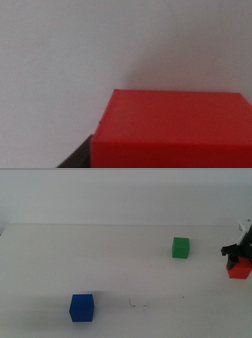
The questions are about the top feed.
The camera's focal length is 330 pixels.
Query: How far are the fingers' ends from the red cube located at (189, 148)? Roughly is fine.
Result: 0.04m
